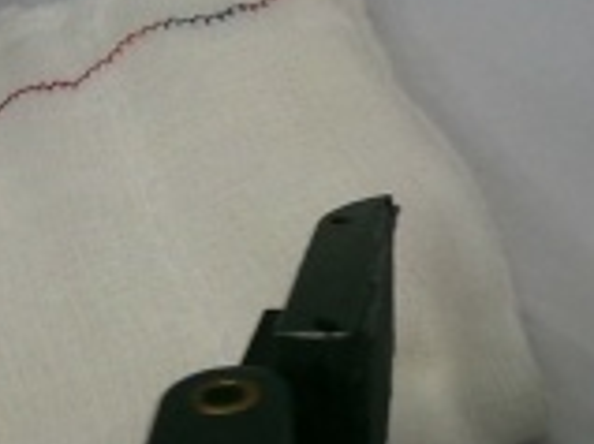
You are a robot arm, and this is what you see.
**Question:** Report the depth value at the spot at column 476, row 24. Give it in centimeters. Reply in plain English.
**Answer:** Approximately 17.5 centimetres.

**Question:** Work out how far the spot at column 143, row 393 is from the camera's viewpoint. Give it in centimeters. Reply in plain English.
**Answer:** Estimated at 13.4 centimetres.

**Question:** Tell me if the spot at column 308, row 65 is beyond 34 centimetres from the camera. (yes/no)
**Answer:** No

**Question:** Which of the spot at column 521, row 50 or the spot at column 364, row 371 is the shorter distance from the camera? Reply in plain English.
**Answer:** Going with the spot at column 364, row 371.

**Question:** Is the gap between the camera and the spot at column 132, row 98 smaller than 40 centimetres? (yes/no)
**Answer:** Yes

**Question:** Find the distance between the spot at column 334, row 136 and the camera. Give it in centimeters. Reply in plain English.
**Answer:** Maybe 15.9 centimetres.

